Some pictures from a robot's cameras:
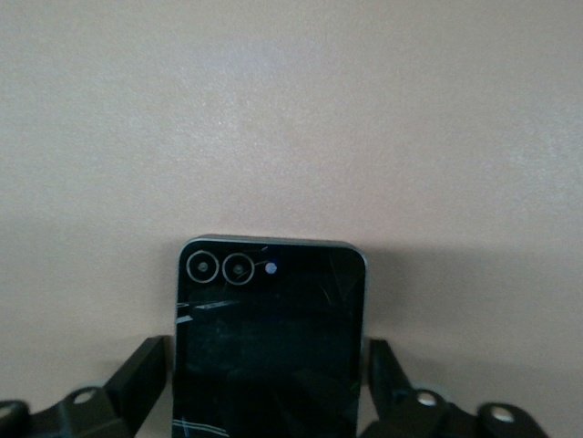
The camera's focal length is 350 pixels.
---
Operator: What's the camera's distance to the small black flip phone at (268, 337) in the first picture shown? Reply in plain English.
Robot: 132 mm, roughly.
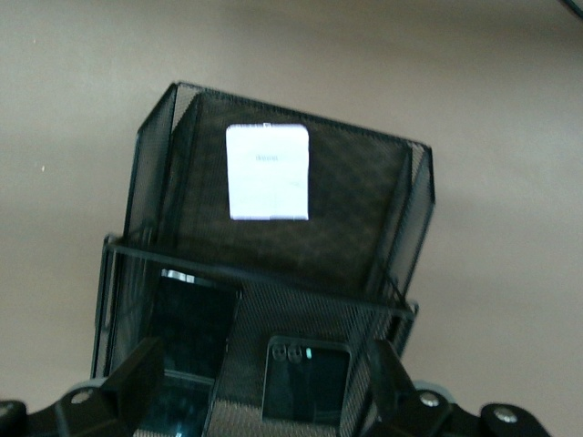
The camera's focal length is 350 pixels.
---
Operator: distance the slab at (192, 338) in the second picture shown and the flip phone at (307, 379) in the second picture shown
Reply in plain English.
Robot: Just about 105 mm.
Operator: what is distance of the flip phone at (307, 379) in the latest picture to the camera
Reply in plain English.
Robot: Close to 303 mm.
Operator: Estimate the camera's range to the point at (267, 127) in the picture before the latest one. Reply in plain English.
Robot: Around 145 mm.
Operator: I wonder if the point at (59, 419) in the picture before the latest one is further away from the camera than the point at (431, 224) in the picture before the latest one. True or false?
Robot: false
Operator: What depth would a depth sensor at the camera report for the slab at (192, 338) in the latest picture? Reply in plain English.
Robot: Roughly 302 mm from the viewpoint.
